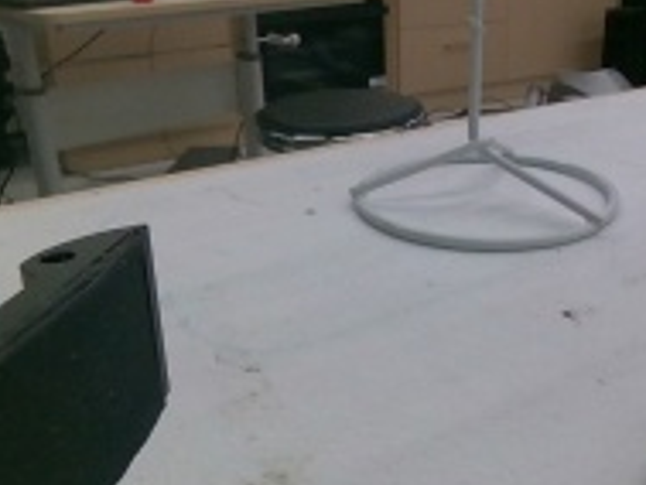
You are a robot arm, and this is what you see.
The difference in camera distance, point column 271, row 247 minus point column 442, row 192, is -5.2 cm.
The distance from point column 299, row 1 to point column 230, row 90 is 46.9 cm.
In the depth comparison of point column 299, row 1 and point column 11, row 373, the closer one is point column 11, row 373.
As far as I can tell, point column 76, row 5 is 145.5 cm from the camera.
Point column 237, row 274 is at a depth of 31.8 cm.
